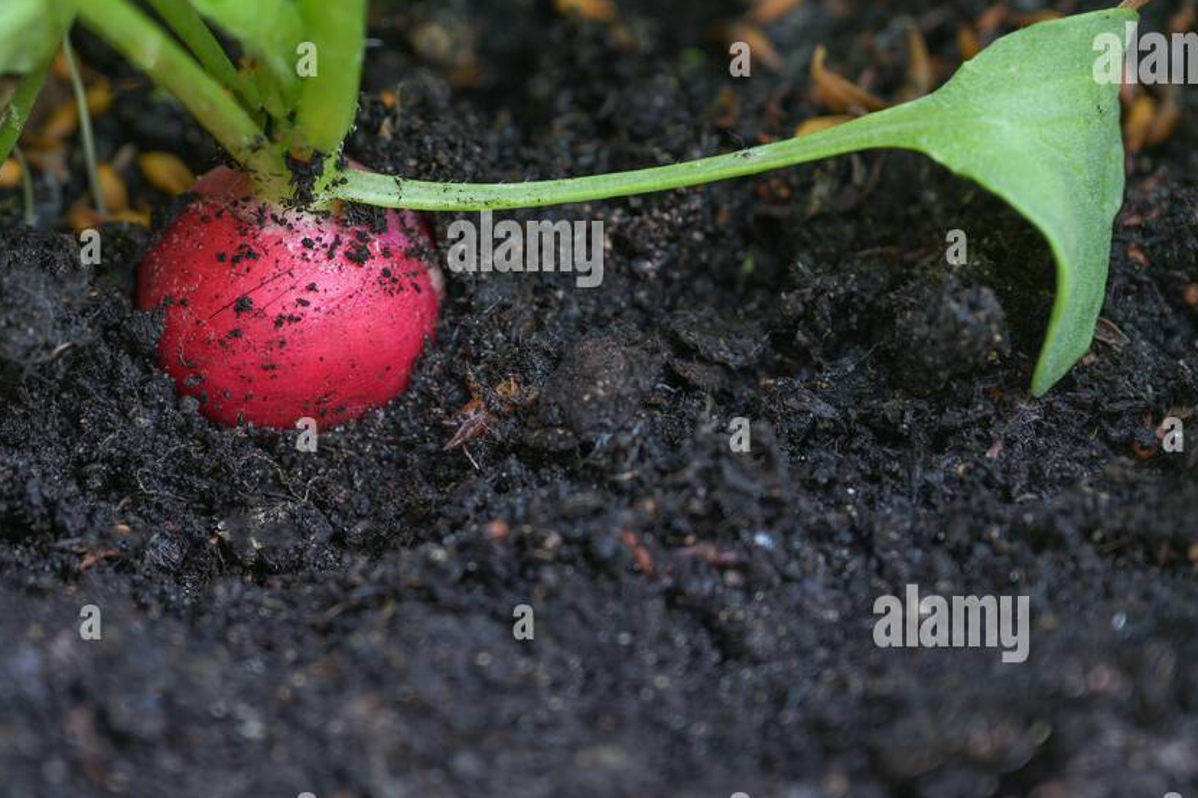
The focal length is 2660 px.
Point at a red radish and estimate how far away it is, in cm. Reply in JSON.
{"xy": [287, 306], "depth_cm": 26.0}
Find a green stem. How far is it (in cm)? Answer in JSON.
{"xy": [645, 181], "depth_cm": 25.4}
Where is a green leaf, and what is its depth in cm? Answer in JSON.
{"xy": [964, 127], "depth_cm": 25.1}
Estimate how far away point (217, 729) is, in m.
0.22
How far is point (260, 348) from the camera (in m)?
0.26
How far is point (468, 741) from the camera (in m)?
0.22
